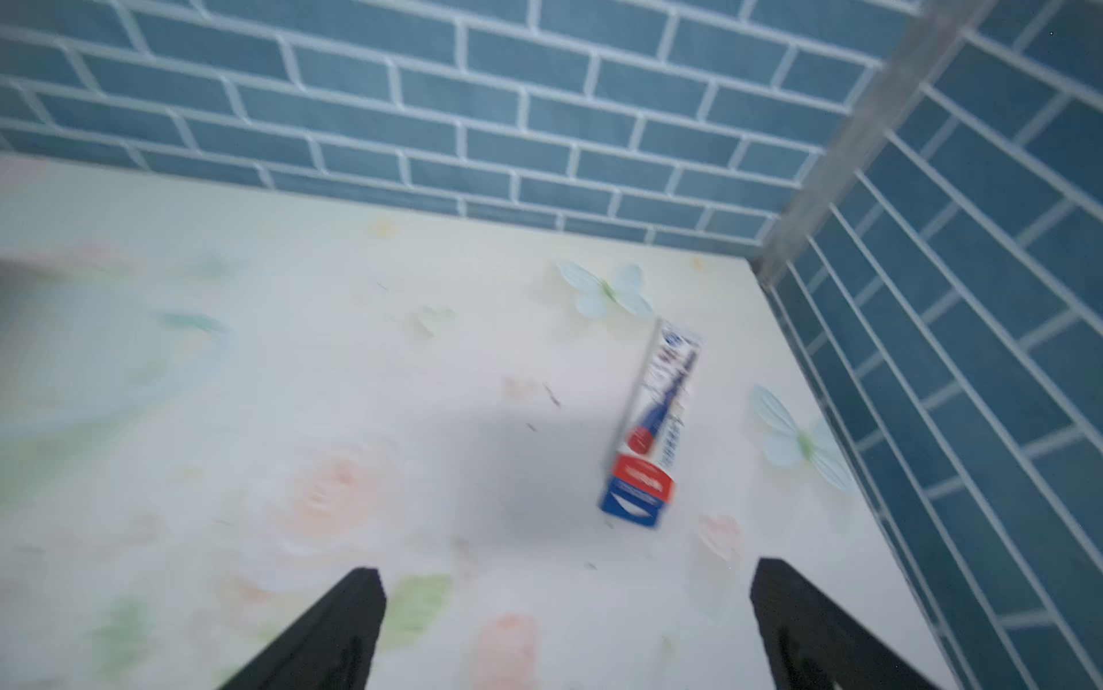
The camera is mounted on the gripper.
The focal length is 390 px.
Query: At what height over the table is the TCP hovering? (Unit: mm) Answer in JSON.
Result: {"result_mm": 181}
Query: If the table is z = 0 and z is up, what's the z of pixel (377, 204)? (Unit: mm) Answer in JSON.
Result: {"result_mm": 0}
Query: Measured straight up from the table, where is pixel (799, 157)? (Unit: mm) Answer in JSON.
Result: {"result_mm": 126}
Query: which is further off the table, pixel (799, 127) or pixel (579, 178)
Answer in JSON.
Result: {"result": "pixel (799, 127)"}
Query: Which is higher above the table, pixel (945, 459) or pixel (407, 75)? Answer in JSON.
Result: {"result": "pixel (407, 75)"}
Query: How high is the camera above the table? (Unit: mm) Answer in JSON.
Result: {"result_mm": 285}
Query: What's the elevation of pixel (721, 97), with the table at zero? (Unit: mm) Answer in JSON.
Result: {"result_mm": 165}
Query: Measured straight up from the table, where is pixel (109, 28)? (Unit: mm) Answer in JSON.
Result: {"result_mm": 108}
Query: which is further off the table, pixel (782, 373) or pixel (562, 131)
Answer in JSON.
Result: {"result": "pixel (562, 131)"}
